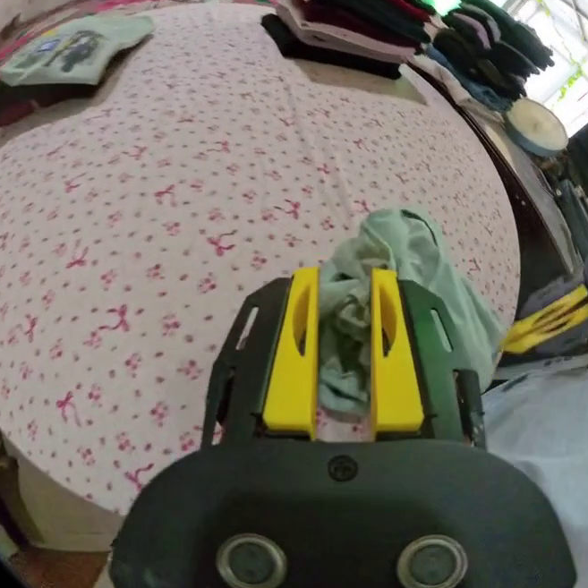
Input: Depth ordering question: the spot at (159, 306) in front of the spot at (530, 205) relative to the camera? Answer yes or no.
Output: yes
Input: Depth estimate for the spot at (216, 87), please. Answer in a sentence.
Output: The spot at (216, 87) has a depth from the camera of 34 centimeters.
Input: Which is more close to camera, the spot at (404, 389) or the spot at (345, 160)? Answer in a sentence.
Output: Comparing the spot at (404, 389) and the spot at (345, 160), the smaller distance from the camera belongs to the spot at (404, 389).
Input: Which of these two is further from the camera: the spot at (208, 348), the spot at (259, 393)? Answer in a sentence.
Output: In this photo, of the spot at (208, 348) and the spot at (259, 393), the more distant one is the spot at (208, 348).
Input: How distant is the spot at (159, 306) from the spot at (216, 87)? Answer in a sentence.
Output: The distance separating the spot at (216, 87) and the spot at (159, 306) is roughly 38 centimeters.
